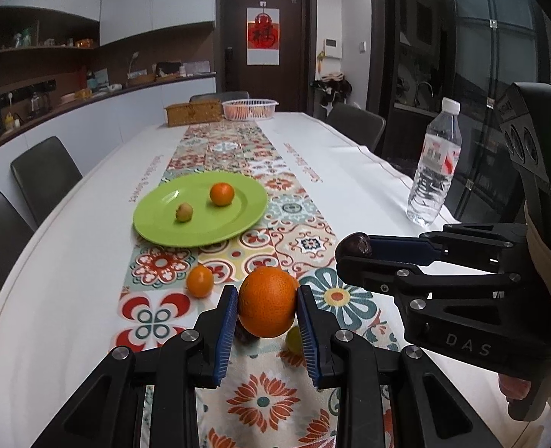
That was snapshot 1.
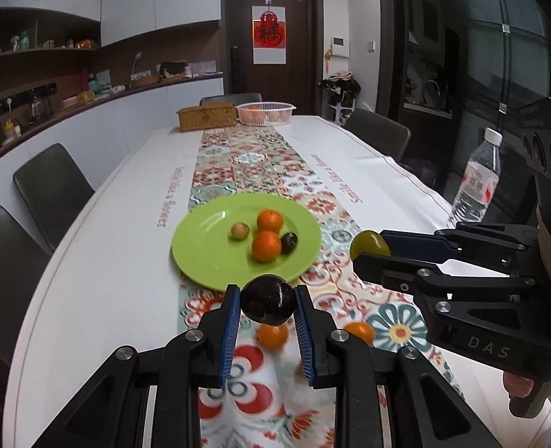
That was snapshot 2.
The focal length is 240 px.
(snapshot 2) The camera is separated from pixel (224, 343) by eight centimetres.
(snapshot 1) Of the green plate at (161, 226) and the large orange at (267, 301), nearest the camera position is the large orange.
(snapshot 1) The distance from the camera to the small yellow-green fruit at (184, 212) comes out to thirty-three centimetres.
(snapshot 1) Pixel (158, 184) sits forty-six centimetres from the camera.
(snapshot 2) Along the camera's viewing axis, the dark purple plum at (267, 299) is eleven centimetres out.
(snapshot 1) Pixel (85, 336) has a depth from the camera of seventeen centimetres.
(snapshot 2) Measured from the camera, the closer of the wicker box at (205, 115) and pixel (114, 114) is the wicker box at (205, 115).
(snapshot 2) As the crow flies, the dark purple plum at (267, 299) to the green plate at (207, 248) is twenty-four centimetres.
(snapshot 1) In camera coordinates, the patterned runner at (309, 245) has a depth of thirty-one centimetres.
